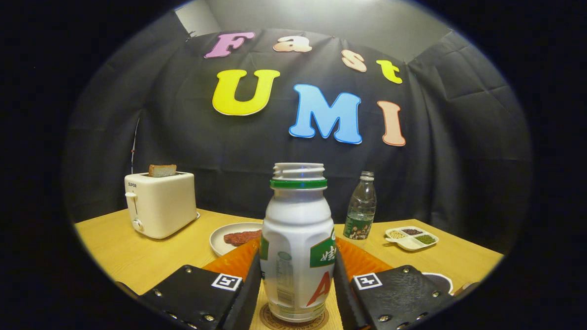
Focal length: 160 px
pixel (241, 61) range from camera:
68.0 centimeters.
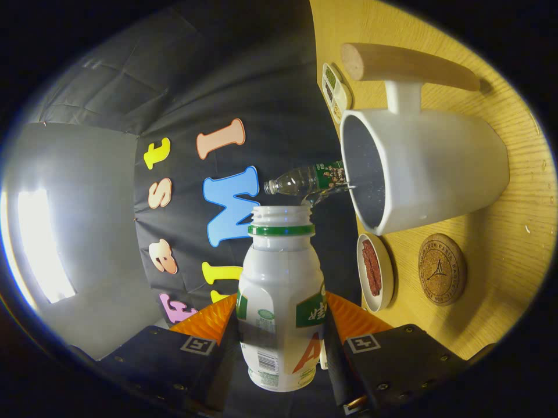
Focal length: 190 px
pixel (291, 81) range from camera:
72.6 centimeters.
